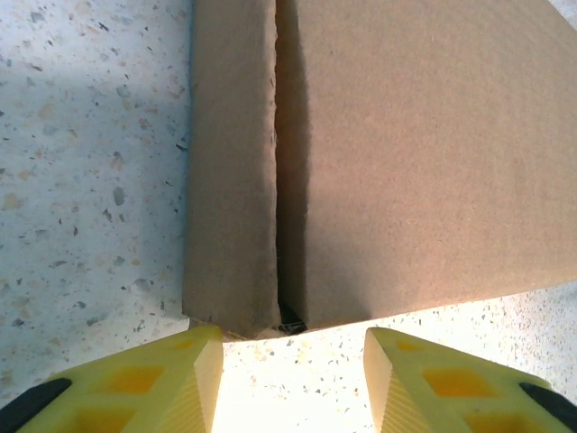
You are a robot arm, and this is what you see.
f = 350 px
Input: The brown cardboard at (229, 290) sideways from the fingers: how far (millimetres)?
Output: Left 16mm.
